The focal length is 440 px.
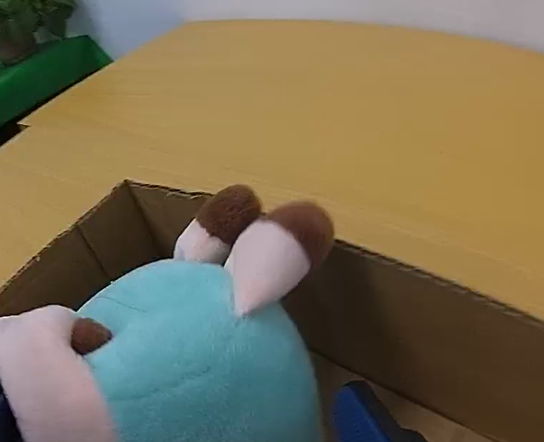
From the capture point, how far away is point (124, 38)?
93.8cm

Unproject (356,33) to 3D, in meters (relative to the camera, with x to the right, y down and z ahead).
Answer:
(0.128, -0.261, 0.568)

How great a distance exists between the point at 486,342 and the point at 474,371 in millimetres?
18

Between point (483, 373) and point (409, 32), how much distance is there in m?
0.522

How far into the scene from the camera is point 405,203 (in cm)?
28.9

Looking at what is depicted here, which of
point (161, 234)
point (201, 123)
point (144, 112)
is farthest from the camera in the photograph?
point (144, 112)

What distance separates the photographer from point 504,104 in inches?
14.70

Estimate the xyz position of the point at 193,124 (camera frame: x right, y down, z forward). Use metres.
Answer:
(-0.075, -0.097, 0.425)

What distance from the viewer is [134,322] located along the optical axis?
10.6 cm

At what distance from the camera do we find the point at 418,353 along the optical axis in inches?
6.29

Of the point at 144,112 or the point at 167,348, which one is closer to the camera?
the point at 167,348

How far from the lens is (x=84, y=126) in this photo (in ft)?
1.612

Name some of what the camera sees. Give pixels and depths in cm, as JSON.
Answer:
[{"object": "cardboard box", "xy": [528, 336], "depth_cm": 12.2}]

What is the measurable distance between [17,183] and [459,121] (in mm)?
445

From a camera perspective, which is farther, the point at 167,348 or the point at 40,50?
the point at 40,50

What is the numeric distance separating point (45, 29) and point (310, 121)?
904 millimetres

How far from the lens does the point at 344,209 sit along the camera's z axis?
293 millimetres

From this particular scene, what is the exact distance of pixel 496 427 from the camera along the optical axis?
0.153m
